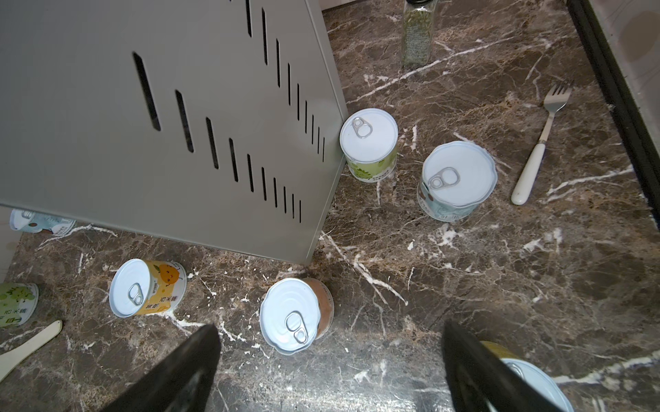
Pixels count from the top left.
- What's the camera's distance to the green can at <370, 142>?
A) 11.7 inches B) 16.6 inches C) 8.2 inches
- A) 11.7 inches
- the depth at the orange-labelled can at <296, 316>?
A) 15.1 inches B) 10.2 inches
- B) 10.2 inches
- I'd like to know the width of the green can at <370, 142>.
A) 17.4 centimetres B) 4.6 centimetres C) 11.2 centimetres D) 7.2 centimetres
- D) 7.2 centimetres
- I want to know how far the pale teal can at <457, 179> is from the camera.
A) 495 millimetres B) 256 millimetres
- B) 256 millimetres
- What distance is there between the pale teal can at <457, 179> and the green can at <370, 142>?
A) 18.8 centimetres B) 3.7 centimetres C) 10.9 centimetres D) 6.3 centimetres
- C) 10.9 centimetres
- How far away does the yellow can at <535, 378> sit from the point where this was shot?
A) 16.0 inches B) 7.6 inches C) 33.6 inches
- B) 7.6 inches
